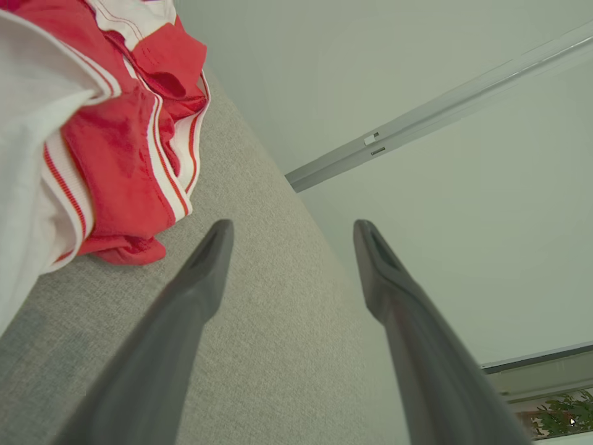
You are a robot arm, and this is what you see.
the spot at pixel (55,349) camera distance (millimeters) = 131
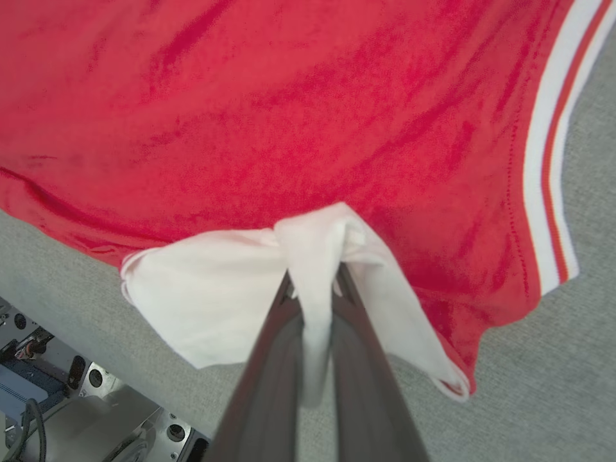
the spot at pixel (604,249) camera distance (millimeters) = 126
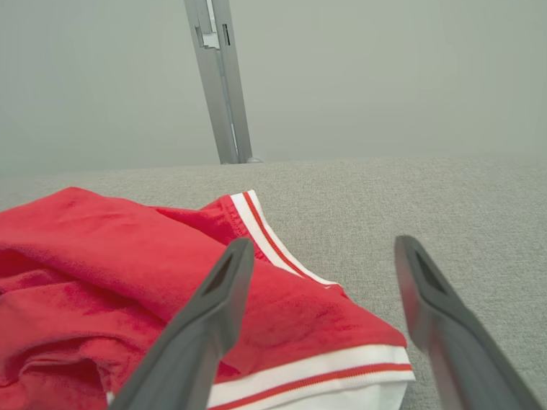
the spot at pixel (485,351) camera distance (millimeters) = 63
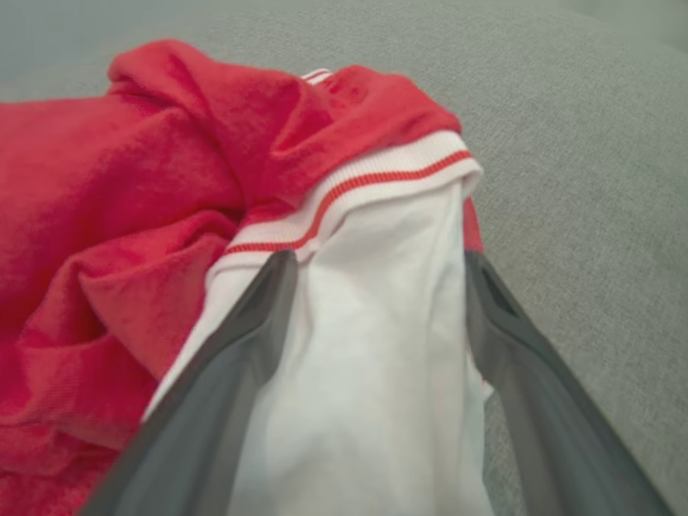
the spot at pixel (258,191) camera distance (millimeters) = 111
